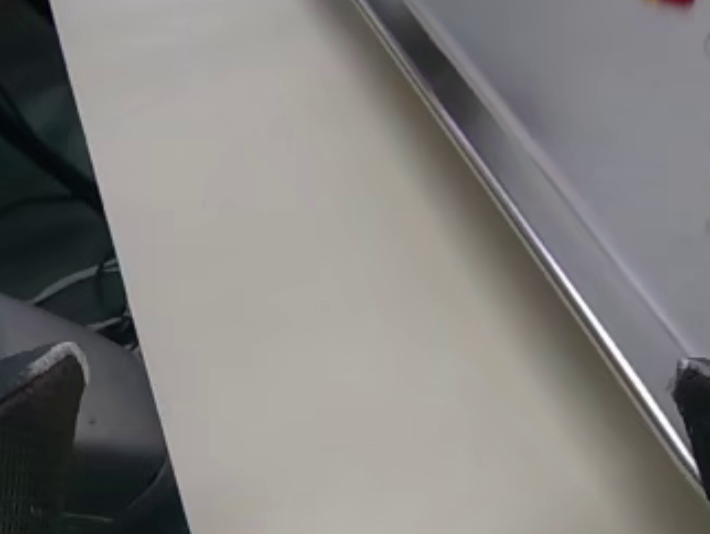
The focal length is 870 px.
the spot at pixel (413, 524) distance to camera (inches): 6.1
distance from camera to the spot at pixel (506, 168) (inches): 7.3
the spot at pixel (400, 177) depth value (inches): 8.6
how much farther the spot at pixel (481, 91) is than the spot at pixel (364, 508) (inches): 3.1
